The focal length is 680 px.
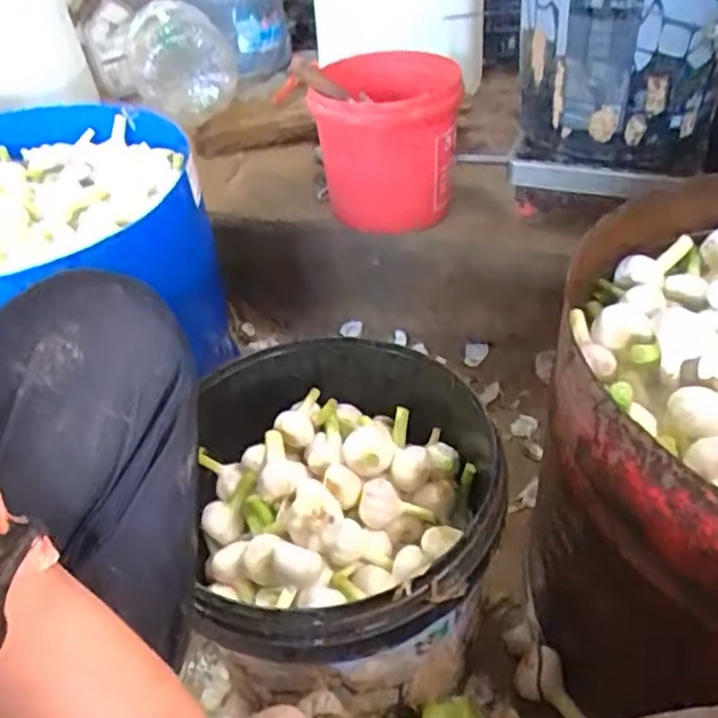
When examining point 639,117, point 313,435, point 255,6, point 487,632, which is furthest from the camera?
point 255,6

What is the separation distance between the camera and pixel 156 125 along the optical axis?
117.9cm

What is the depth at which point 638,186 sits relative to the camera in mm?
1019

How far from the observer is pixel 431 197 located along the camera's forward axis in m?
1.165

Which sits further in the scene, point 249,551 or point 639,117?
point 639,117

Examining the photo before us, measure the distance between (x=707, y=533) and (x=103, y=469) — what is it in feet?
1.387

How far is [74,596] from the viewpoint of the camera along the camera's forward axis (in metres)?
0.283

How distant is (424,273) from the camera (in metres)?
1.264

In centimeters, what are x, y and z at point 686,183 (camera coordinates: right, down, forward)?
(39.3, -21.1, 82.2)

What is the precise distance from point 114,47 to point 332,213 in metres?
1.080

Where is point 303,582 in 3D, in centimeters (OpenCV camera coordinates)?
(-5.3, 21.4, 65.7)

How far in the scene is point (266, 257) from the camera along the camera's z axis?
130.3 cm

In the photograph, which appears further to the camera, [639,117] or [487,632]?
[639,117]

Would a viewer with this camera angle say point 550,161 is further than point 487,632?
Yes

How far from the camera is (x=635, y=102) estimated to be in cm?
100.6

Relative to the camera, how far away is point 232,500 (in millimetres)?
806

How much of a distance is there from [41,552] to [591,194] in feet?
3.327

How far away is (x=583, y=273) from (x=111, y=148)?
2.892 feet

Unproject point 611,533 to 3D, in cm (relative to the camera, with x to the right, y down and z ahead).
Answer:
(22.7, 15.7, 61.6)

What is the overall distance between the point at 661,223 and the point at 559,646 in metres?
0.519

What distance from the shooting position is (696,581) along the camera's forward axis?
1.769 ft

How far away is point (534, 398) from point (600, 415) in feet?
2.061

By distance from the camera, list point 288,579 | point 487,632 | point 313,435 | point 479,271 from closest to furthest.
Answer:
point 288,579 < point 313,435 < point 487,632 < point 479,271
